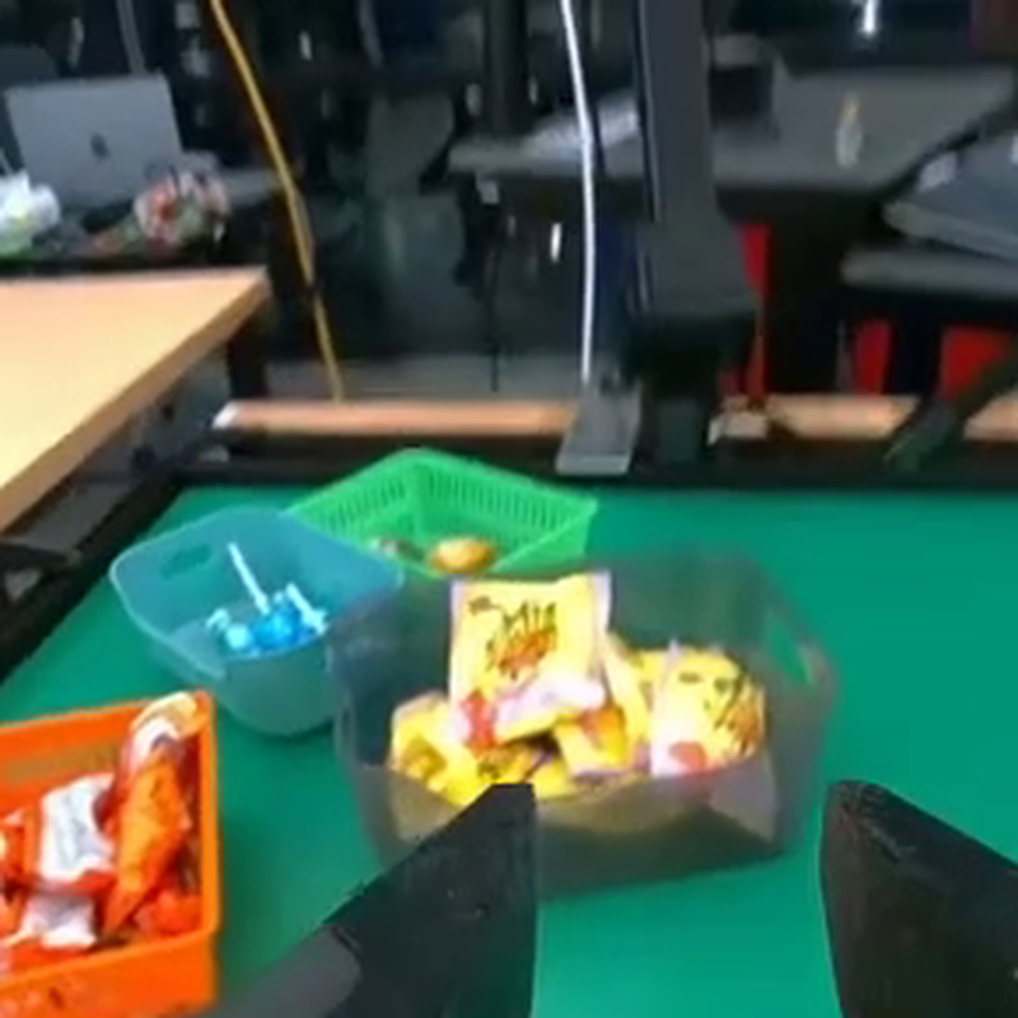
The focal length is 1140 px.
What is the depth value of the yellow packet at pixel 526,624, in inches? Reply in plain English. The yellow packet at pixel 526,624 has a depth from the camera of 20.3 in.
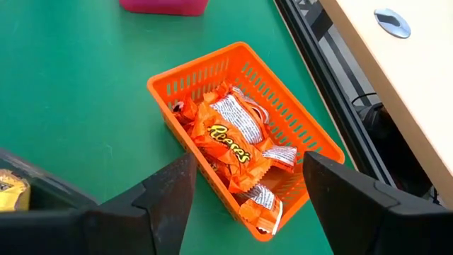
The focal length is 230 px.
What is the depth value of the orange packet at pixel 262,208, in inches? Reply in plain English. The orange packet at pixel 262,208 has a depth from the camera of 6.5 in.
